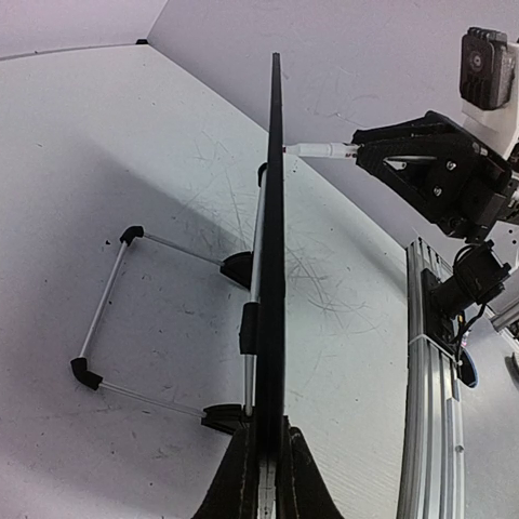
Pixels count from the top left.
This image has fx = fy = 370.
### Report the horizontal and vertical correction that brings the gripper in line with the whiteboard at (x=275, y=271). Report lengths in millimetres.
Just 1 mm right and 45 mm up.

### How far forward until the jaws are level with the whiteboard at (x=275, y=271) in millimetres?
15 mm in the pointing direction.

